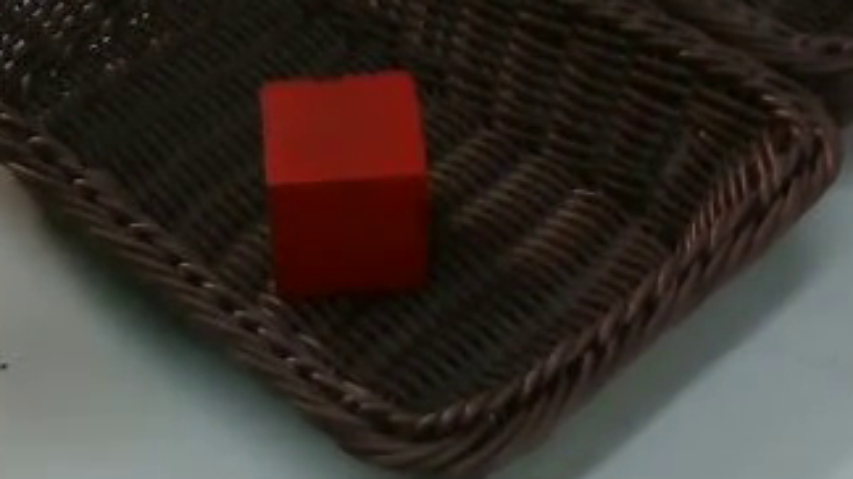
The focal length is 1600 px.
Operator: The red cube seen at (340, 138) vs the basket seen at (101, 25): which is smaller in real life?
Robot: the red cube
Operator: To get the basket seen at (101, 25) onto the red cube seen at (340, 138), is the required image direction down or up?
Robot: down
Operator: In the wrist camera image, does the red cube seen at (340, 138) need to be moved right or left to be at the basket seen at (101, 25)?
Robot: left
